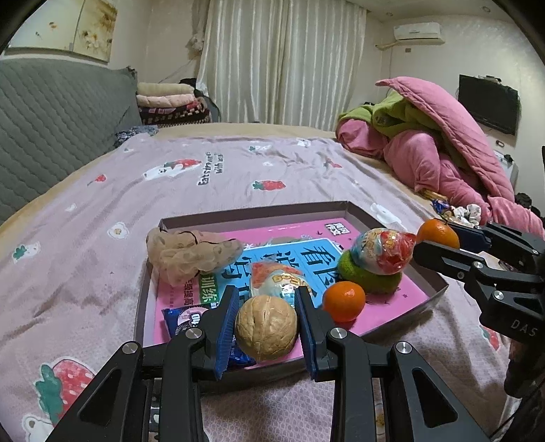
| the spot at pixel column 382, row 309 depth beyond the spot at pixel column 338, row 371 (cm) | 13 |
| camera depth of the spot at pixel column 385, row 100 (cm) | 85 |
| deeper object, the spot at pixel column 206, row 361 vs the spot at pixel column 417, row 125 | spot at pixel column 417, row 125 |
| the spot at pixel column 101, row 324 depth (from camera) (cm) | 15 |
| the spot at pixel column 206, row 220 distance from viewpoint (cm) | 30 |
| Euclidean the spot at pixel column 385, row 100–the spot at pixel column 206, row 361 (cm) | 118 |
